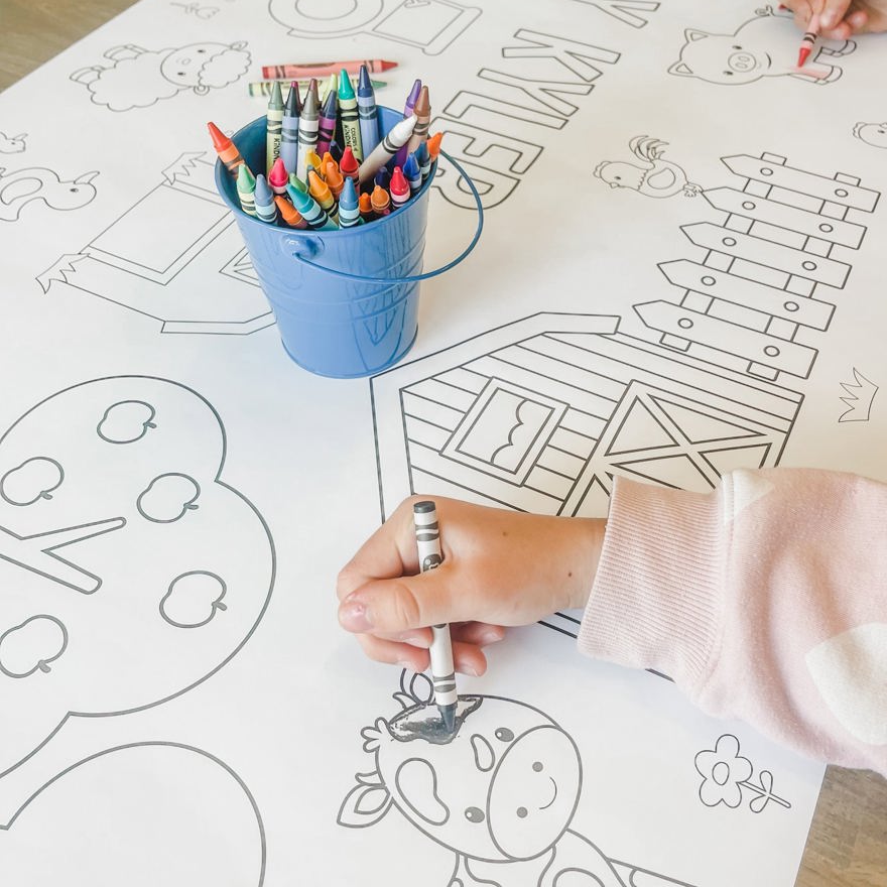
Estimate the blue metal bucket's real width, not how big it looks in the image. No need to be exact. 4 inches
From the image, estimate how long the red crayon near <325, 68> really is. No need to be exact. 3 inches
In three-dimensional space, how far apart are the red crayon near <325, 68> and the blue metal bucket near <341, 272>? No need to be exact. 11 inches
